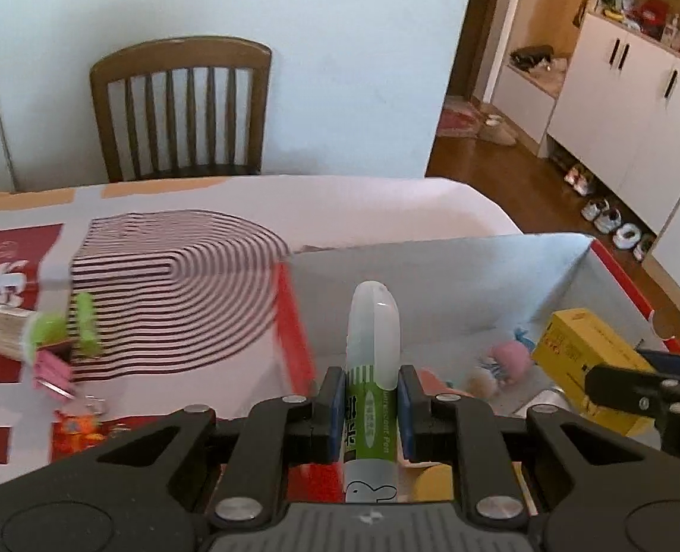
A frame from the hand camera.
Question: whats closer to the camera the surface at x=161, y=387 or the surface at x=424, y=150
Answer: Pretty sure it's the surface at x=161, y=387.

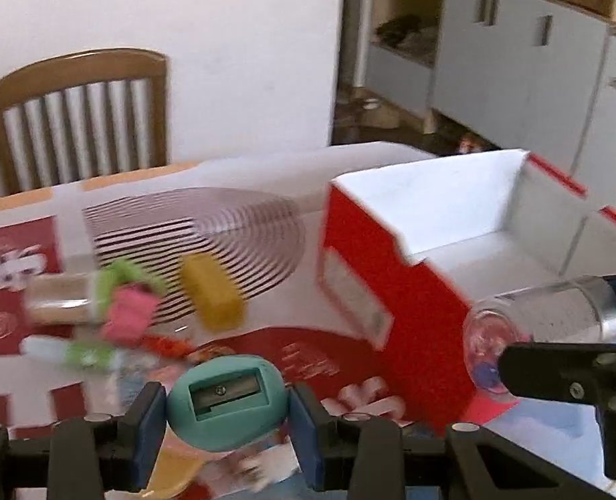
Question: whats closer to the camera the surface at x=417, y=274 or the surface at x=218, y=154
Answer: Pretty sure it's the surface at x=417, y=274.

